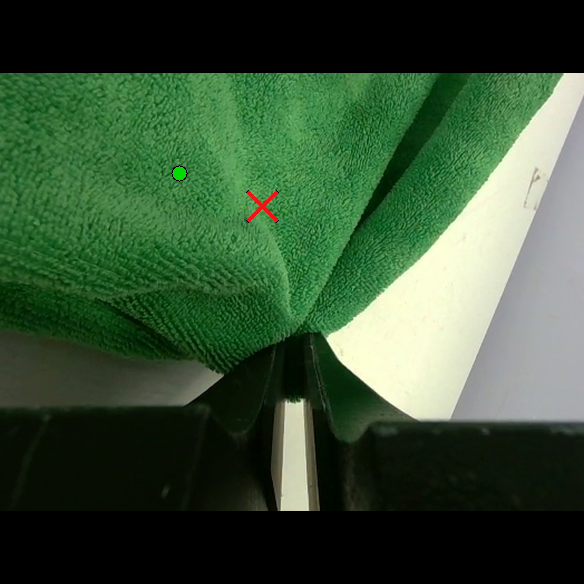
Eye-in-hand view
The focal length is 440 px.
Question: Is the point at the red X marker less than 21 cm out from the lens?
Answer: Yes

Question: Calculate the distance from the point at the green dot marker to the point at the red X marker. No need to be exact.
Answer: Around 4 cm

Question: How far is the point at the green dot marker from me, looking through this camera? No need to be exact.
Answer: Around 9 cm

